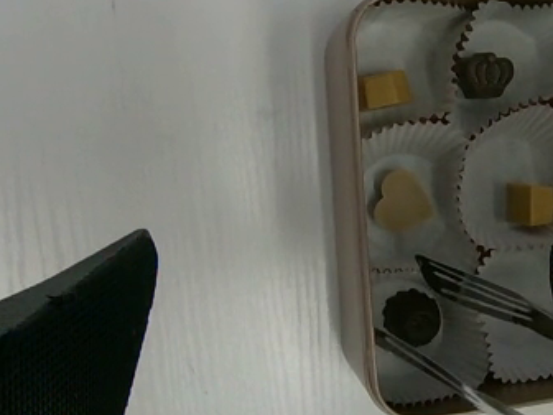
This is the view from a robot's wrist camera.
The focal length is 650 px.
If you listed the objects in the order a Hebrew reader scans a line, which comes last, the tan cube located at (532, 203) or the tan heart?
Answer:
the tan heart
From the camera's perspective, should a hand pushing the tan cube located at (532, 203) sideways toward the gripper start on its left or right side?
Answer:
right
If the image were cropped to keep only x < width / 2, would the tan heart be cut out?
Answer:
yes
